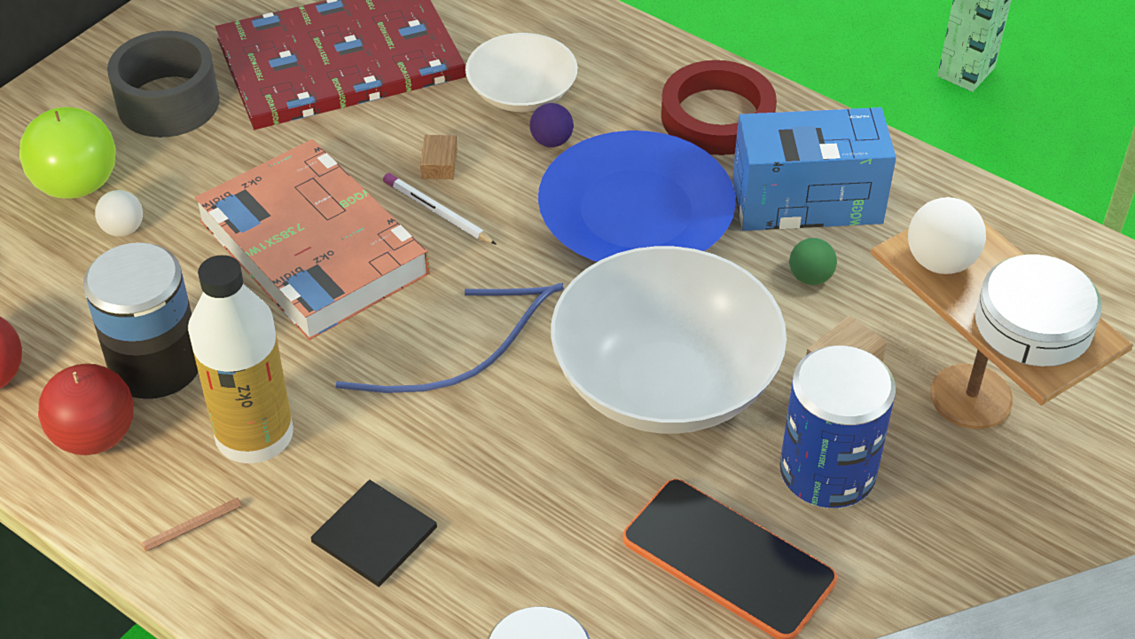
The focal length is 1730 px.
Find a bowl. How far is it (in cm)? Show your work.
Pixel: (521, 71)
Edge pixels: (466, 72), (576, 72)
Apparent size = 576 - 466 = 110 px
True size ~ 10.2 cm
Depth = focal length * true size / apparent size = 1730 * 10.2 / 110 = 160.4 cm
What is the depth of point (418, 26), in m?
1.67
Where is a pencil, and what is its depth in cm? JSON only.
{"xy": [437, 208], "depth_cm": 151.3}
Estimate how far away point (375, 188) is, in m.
1.54
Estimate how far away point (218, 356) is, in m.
1.25
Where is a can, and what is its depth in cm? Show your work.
Pixel: (1037, 311)
Edge pixels: (980, 295), (1096, 326)
Apparent size = sqrt((1096 - 980)**2 + (326 - 295)**2) = 120 px
True size ~ 8.3 cm
Depth = focal length * true size / apparent size = 1730 * 8.3 / 120 = 119.7 cm
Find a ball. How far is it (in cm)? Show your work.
Pixel: (813, 261)
Edge pixels: (789, 261), (836, 261)
Apparent size = 836 - 789 = 47 px
True size ~ 3.9 cm
Depth = focal length * true size / apparent size = 1730 * 3.9 / 47 = 143.6 cm
